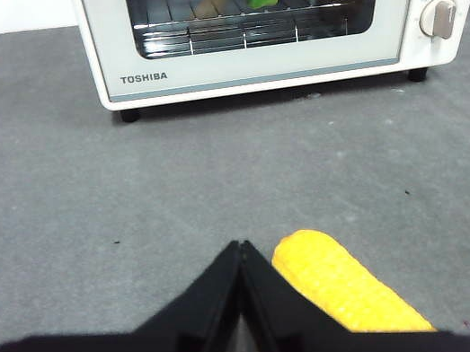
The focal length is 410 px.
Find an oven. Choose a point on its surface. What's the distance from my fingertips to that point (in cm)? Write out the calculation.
Where the fingertips would meet: pixel (243, 270), depth ≈ 12.3 cm
Oven: pixel (260, 56), depth ≈ 38.6 cm
Ahead = object depth - fingertip depth = 38.6 - 12.3 = 26.3 cm
Right of the fingertips ≈ 1.8 cm
Down from the fingertips ≈ -14.0 cm
Straight-line distance = √(ahead² + right² + down²) = √(26.3² + 1.8² + (-14.0)²) = 29.8 cm
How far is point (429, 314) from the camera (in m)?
0.233
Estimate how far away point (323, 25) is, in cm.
38.4
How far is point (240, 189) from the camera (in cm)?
32.6
